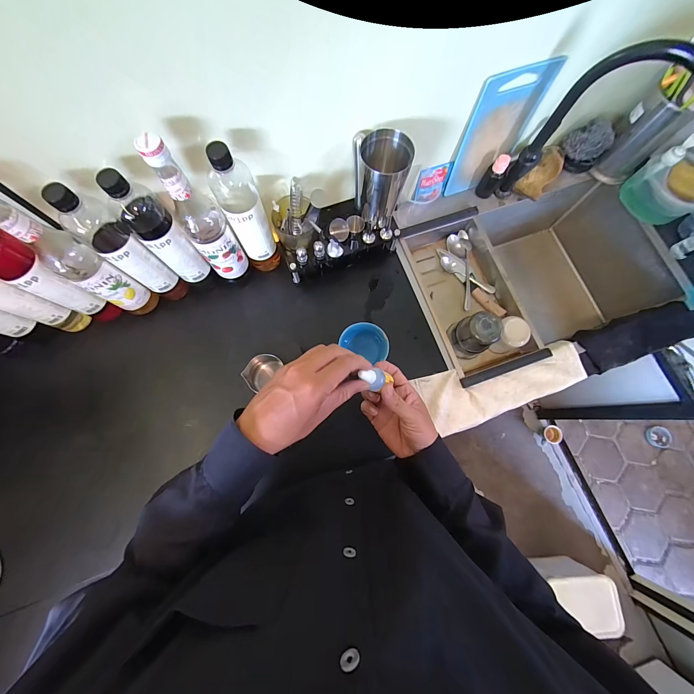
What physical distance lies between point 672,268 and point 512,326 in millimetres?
426

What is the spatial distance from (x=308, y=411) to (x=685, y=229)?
0.958 m

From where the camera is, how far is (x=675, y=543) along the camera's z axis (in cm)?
157.4

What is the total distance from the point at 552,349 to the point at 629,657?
5.814 ft

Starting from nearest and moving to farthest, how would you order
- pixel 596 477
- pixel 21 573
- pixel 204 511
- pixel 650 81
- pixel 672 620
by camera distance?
pixel 204 511
pixel 21 573
pixel 650 81
pixel 672 620
pixel 596 477

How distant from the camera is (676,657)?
124.2cm

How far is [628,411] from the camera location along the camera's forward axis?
1.104 m

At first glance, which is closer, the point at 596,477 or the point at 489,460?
the point at 489,460

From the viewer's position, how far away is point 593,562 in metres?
1.414

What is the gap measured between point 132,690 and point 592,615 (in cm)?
168.8

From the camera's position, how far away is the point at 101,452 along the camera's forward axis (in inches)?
22.89

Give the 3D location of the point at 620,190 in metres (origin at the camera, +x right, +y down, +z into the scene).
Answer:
(0.666, -0.382, 0.714)

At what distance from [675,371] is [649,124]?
0.668m

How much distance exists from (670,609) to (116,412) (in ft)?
7.123

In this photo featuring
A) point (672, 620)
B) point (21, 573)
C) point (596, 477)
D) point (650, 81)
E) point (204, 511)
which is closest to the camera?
point (204, 511)

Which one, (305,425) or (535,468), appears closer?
(305,425)

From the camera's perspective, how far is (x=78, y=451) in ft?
1.906

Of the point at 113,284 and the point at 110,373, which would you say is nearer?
the point at 113,284

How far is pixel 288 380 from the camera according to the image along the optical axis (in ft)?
0.989

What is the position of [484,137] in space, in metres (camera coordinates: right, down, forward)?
(0.275, -0.418, 0.586)

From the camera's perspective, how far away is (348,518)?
1.081 feet

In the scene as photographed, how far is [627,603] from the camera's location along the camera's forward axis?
136.7 centimetres

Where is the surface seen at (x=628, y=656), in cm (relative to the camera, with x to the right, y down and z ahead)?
(127.7, 140.1, 132.8)
